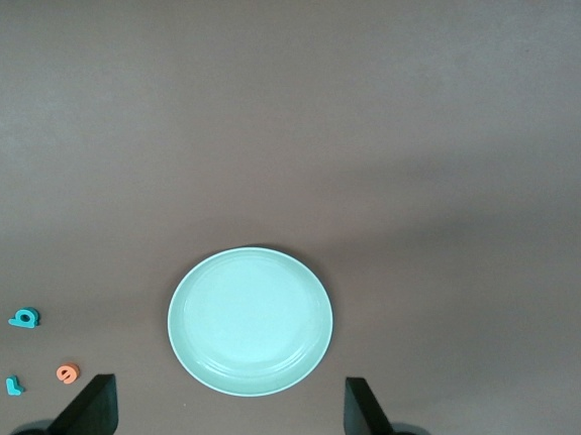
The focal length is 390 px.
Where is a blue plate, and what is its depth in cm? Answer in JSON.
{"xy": [250, 313], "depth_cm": 49.1}
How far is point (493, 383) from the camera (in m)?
0.530
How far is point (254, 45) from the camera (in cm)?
40.9
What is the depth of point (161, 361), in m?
0.511
